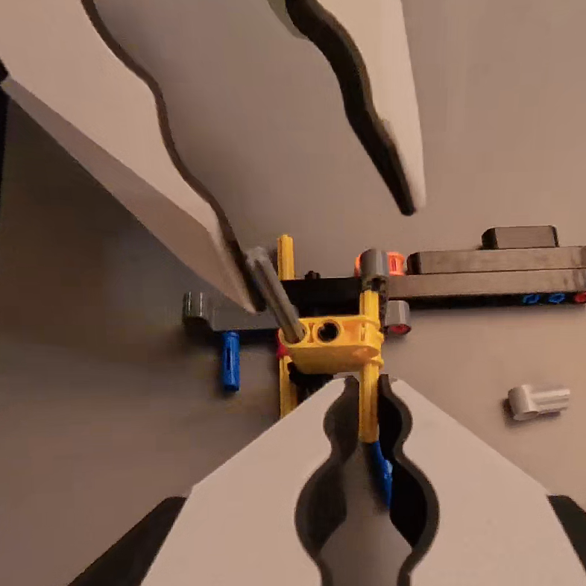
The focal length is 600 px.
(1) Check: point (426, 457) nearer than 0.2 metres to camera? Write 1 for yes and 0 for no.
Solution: 1
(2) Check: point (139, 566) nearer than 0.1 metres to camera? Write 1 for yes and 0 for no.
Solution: 1
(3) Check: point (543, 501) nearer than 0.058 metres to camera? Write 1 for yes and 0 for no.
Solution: 0
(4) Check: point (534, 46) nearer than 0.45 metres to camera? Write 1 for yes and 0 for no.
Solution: 1
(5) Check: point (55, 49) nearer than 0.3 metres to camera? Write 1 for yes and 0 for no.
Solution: 1
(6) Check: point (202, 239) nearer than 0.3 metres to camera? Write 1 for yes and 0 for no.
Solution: 1
